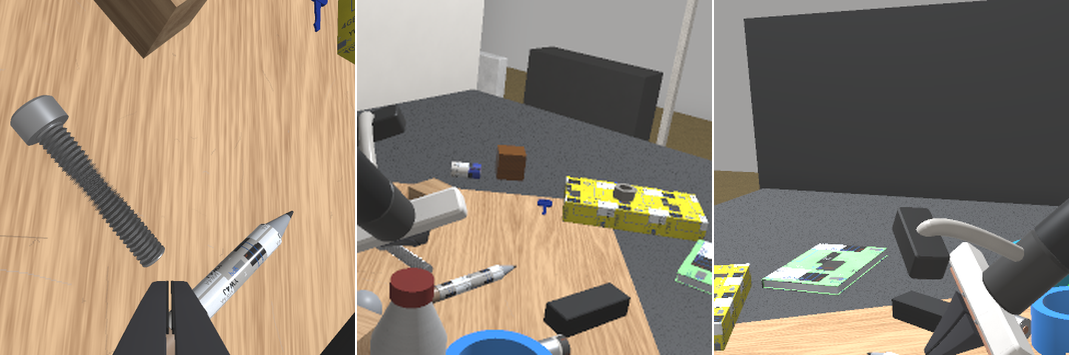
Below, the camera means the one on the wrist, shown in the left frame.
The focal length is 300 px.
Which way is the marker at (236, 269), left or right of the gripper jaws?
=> right
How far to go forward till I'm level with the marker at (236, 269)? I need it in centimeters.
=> 4.1
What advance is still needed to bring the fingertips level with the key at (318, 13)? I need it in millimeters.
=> 238
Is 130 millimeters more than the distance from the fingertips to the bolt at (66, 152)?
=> yes
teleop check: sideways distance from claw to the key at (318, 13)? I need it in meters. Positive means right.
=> +0.142
